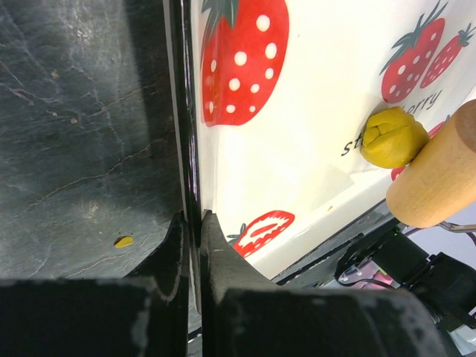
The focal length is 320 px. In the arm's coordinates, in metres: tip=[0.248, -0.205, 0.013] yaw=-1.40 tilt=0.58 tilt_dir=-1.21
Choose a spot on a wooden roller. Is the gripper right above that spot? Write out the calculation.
Wooden roller: pixel (459, 167)
Going straight down, the gripper lands at: (188, 209)
Gap right in the image: about 0.136 m
Gap up in the image: about 0.004 m
Image right, in the arm's axes = (cos(yaw), sin(yaw)) = (cos(-1.40), sin(-1.40)) = (0.170, -0.985)
Image up, in the arm's axes = (-sin(yaw), cos(yaw)) = (0.985, 0.170)
Move = gap right * image right + gap up * image up = 0.136 * (0.170, -0.985) + 0.004 * (0.985, 0.170) = (0.027, -0.133) m
New position = tip + move = (0.248, -0.205) + (0.027, -0.133) = (0.275, -0.338) m
Distance to move = sqrt(0.027^2 + (-0.133)^2) = 0.136 m
Lined up (within 0.02 m)? 0.136 >= 0.02, so no
